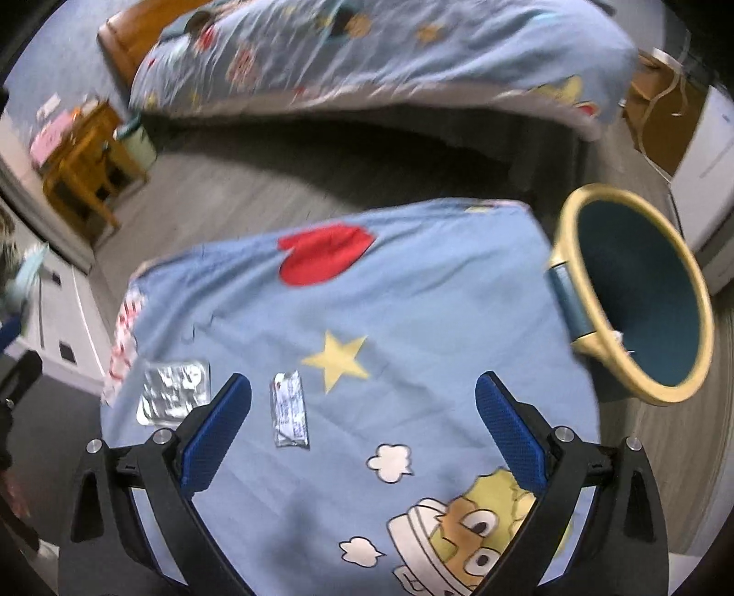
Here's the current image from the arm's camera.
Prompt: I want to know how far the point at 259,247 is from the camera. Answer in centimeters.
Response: 26.3 cm

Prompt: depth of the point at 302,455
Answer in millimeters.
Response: 189 mm

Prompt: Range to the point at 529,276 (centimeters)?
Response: 21.7 cm

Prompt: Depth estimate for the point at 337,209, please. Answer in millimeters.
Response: 611 mm

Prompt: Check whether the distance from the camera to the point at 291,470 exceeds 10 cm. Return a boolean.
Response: true

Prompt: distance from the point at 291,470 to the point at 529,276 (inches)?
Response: 10.0 in

